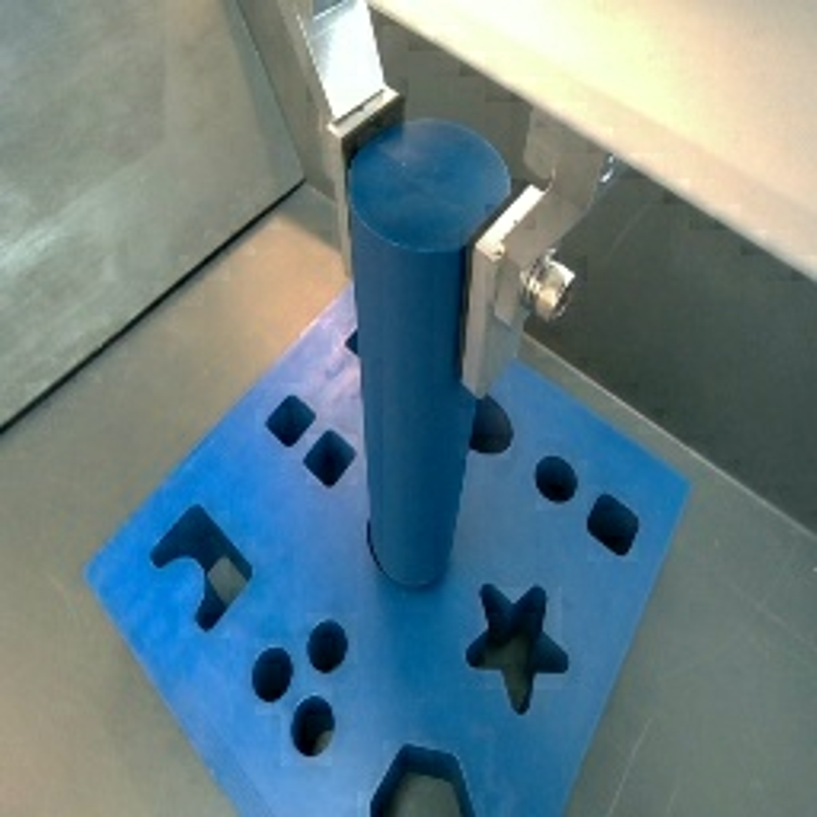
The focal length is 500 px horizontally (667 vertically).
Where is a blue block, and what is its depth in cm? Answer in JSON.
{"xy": [247, 588], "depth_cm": 24.2}
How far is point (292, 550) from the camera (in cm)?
25.1
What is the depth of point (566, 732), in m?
0.208
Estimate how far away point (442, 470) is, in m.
0.164
